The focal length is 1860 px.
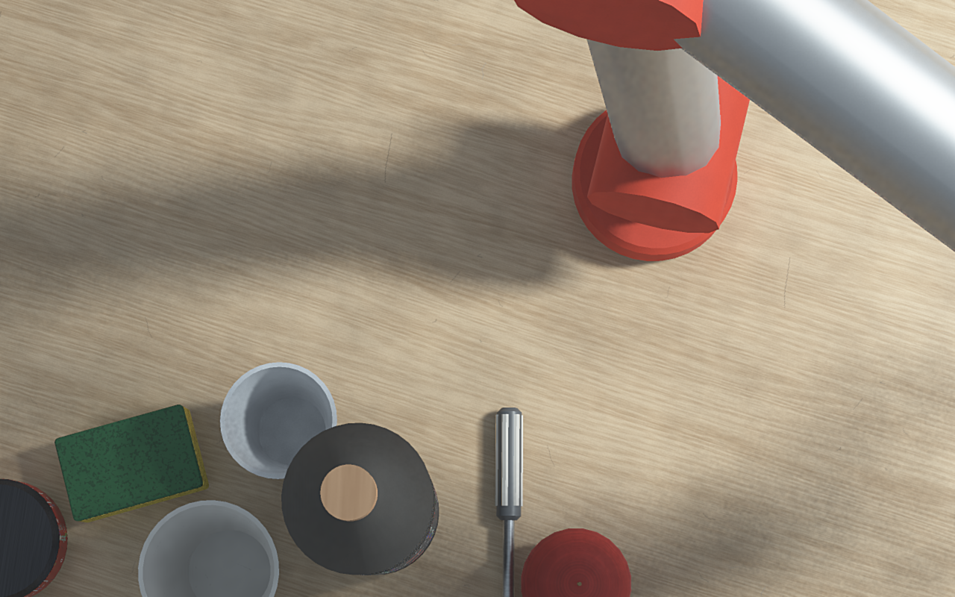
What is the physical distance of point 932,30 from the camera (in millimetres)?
1364

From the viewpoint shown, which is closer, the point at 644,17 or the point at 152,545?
the point at 644,17

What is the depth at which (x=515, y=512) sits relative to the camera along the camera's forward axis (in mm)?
1295

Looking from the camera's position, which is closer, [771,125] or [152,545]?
[152,545]

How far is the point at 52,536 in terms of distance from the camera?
1.273m

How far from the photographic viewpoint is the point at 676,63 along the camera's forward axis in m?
0.960

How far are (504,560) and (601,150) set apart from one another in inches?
11.67

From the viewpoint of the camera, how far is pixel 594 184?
120.7cm

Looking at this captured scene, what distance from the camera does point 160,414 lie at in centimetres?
128.4

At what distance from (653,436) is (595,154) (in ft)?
0.666

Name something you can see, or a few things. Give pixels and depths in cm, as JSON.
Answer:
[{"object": "screwdriver", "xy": [509, 486], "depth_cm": 129.6}, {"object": "cup", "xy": [274, 416], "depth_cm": 131.6}]

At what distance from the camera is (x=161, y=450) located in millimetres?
1280

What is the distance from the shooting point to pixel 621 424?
132.1 centimetres

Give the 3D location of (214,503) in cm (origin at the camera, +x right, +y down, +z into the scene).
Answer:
(-17.0, 13.2, 120.2)

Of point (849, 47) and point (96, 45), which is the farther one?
point (96, 45)

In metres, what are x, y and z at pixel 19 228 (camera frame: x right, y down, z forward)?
(-0.330, -0.050, 1.340)

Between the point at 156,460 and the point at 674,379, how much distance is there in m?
0.367

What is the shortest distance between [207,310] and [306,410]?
0.332ft
